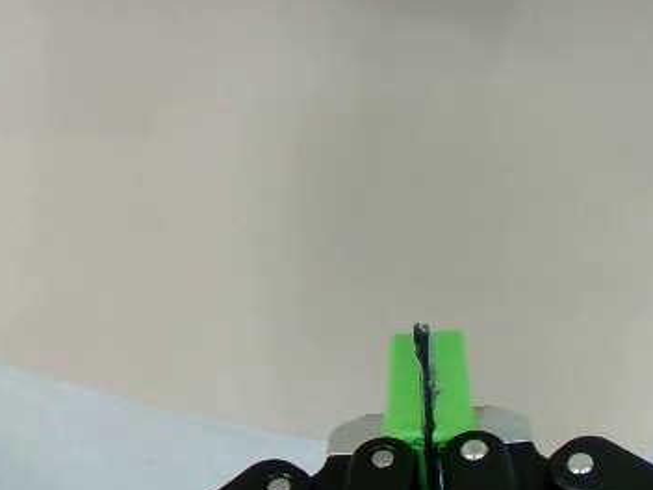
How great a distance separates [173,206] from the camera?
0.40 meters

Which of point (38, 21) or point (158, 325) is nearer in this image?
point (38, 21)

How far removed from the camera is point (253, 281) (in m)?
0.41

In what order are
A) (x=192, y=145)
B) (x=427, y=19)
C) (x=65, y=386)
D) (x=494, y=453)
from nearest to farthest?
(x=494, y=453) → (x=427, y=19) → (x=192, y=145) → (x=65, y=386)

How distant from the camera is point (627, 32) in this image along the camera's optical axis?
0.32 metres

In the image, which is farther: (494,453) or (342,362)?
(342,362)

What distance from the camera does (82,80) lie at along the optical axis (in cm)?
36.7

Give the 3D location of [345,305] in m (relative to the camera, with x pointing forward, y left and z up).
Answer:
(0.411, -0.012, -0.037)

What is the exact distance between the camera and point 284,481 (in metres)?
0.11

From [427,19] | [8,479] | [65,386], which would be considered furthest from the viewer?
[8,479]

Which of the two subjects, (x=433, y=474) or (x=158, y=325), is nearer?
(x=433, y=474)

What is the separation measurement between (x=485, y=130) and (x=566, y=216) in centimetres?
7.2

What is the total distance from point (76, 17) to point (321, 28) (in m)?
0.14

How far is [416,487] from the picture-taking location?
107mm

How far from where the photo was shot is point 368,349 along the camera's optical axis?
0.42m

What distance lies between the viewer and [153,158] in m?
0.38

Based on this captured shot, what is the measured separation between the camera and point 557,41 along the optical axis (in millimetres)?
328

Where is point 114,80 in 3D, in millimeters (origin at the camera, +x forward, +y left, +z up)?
(365, 123, 92)

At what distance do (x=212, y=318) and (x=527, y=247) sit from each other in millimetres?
202

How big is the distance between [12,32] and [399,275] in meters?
0.28

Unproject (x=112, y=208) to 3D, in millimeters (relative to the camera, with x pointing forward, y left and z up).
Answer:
(401, 133, 21)

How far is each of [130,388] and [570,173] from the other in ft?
1.09

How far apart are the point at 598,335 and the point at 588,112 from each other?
14.7cm
